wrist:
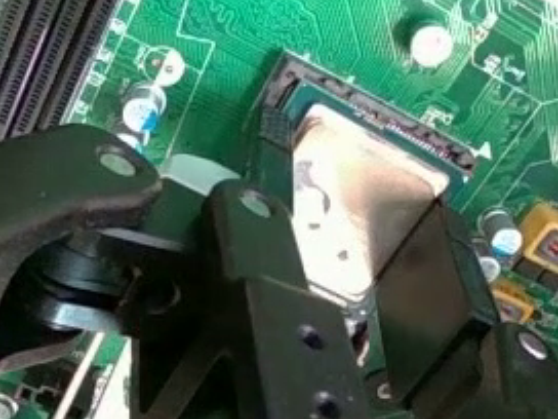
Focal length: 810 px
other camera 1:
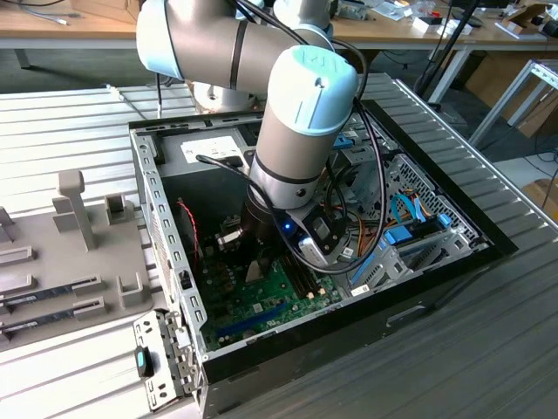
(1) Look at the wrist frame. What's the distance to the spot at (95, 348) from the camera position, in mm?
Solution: About 168 millimeters.
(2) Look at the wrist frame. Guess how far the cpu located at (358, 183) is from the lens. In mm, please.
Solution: About 152 millimeters.
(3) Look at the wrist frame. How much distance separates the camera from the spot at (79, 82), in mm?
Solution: About 142 millimeters.
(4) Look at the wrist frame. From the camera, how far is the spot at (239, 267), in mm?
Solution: About 96 millimeters.
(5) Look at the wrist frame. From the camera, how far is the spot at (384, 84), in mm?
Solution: About 149 millimeters.
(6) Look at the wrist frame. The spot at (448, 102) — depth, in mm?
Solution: About 151 millimeters.
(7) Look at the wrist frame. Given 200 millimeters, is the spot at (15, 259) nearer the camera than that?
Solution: Yes.
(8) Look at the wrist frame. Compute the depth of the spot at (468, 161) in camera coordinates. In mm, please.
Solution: About 155 millimeters.
